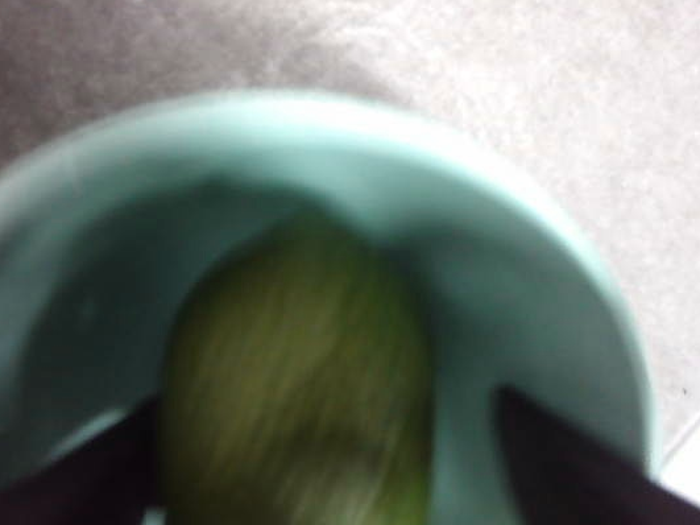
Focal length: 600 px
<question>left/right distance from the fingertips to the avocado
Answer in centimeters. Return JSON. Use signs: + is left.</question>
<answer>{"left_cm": 0.6}</answer>
